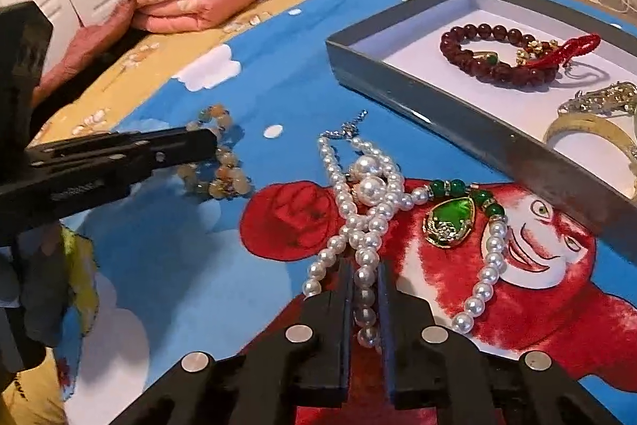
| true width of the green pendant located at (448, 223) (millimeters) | 23 |
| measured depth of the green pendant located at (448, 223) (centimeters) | 13.8 |
